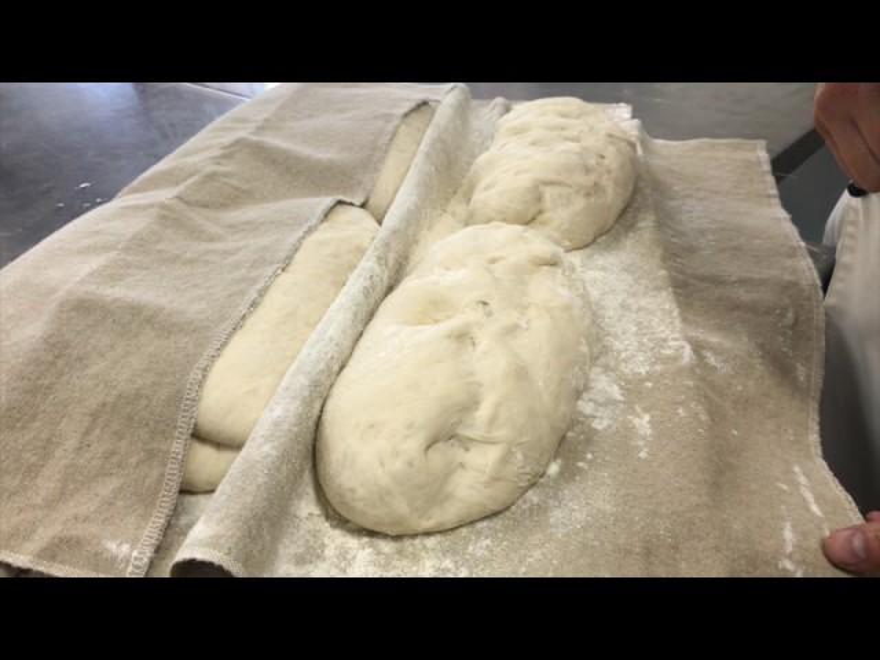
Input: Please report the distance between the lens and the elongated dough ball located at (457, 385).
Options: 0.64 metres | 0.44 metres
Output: 0.44 metres
